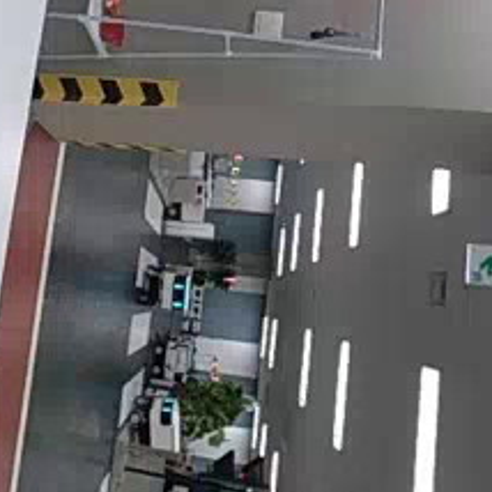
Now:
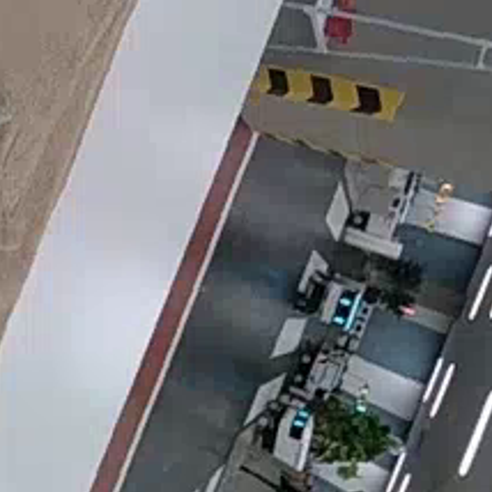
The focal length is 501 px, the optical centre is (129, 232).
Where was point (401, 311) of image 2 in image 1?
[226, 283]
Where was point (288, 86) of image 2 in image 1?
[81, 91]
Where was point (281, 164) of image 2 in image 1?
[93, 172]
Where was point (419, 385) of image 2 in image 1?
[255, 344]
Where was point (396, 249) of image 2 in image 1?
[209, 230]
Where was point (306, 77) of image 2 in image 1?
[95, 81]
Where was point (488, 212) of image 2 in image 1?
[271, 185]
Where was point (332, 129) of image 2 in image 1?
[128, 126]
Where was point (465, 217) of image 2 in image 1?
[256, 192]
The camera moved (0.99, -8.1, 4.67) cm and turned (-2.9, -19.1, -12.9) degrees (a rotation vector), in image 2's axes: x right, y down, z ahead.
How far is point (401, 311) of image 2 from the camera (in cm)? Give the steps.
Same point in image 1: (226, 283)
Lens distortion: small
With the camera's turn undone = (226, 283) rotated by (2.9, 19.1, 12.9) degrees = (403, 306)
Shift in y = 306 - 311 = -5 px, too small to triangulate
Depth ≈ 1182.1 cm
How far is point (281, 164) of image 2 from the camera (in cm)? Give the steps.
Same point in image 1: (93, 172)
Lens distortion: small
With the camera's turn undone = (93, 172) rotated by (2.9, 19.1, 12.9) degrees = (280, 156)
Shift in y = 156 - 164 = -8 px, too small to triangulate
Depth ≈ 388.1 cm
